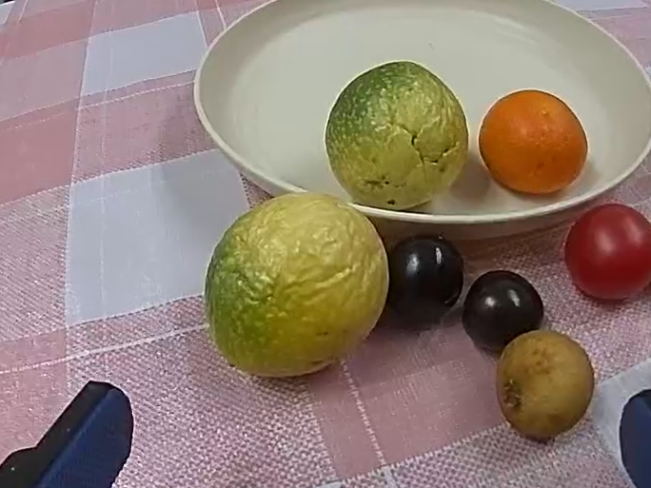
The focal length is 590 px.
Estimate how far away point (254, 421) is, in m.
0.153
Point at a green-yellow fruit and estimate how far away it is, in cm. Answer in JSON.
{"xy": [297, 277], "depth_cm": 13.7}
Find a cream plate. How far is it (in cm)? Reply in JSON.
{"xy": [276, 70], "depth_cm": 26.8}
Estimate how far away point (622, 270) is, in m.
0.166
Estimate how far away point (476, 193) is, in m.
0.212
